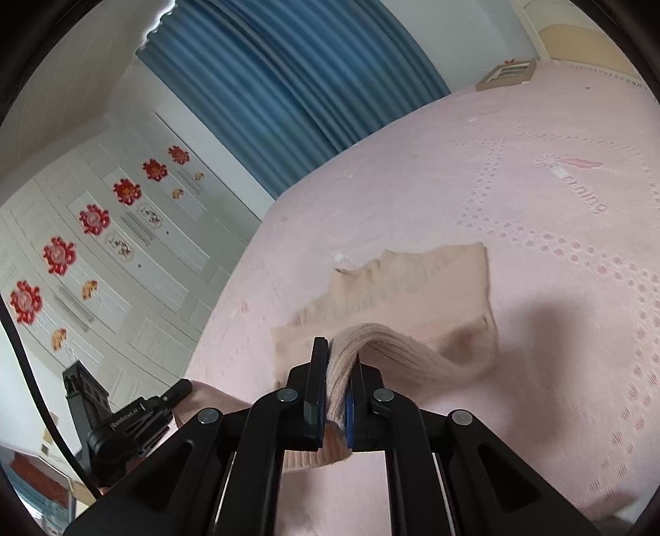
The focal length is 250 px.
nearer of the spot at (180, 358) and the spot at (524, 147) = The spot at (524, 147).
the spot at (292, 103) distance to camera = 1.7 m.
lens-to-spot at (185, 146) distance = 2.0 m.
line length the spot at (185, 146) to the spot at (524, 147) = 2.8 m.
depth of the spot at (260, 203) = 2.5 m.
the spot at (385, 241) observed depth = 0.5 m.
